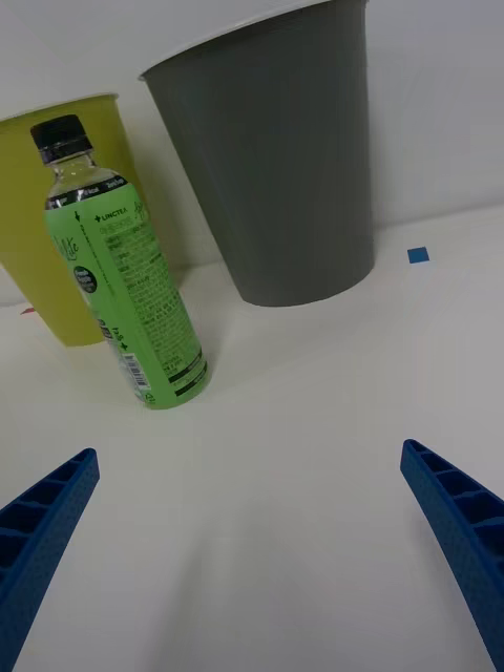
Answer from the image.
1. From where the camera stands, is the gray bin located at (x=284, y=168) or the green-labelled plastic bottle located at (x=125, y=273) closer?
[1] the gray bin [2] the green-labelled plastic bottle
2
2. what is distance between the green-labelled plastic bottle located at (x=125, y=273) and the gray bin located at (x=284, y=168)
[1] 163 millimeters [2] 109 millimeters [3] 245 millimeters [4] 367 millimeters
1
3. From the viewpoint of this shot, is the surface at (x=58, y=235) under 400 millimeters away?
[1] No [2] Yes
2
